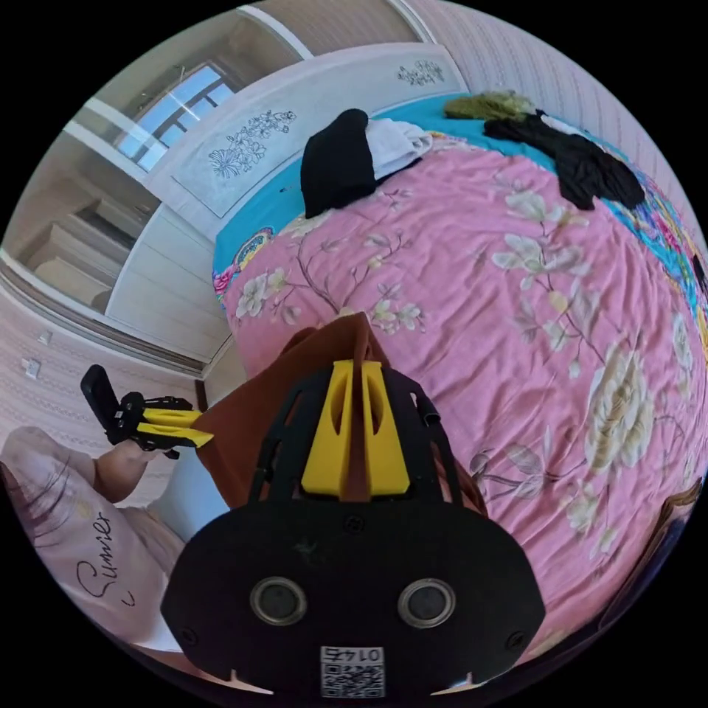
In this picture, how far from the camera is pixel [526, 377], in inches? A rough figure will do. -> The depth is 9 inches.
Could you estimate how far pixel [461, 436] is from the camera, in inches? A rough figure will do. -> Depth: 9 inches.
Work out how far pixel [361, 259] is from the camera's viewpoint. I need it in inches. A rough figure will do. -> I'd estimate 14 inches.
From the camera, how far is pixel [462, 280], in inches? A rough figure will do. -> Approximately 11 inches.
How far is it from pixel [361, 259] over to pixel [468, 405], in inches? A rough figure will do. -> It's about 12 inches.
How much is the distance from pixel [461, 436] to pixel [462, 280], in inches? A rough figure will do. -> The distance is about 9 inches.
